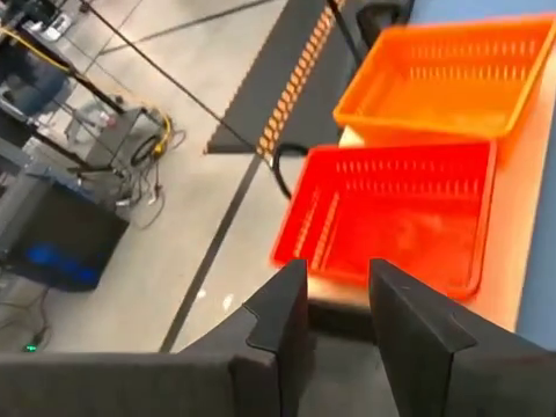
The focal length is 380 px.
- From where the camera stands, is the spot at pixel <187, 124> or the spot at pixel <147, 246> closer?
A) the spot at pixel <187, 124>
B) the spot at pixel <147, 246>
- B) the spot at pixel <147, 246>
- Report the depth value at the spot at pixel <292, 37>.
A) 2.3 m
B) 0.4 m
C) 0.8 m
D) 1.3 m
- A) 2.3 m
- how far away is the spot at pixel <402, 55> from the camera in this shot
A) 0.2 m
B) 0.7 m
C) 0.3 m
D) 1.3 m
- C) 0.3 m
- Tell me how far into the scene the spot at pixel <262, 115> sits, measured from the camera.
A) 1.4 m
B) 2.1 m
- B) 2.1 m
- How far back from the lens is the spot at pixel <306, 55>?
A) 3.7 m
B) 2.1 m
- B) 2.1 m
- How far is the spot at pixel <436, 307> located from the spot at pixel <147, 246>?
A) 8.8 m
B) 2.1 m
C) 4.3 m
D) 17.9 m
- B) 2.1 m
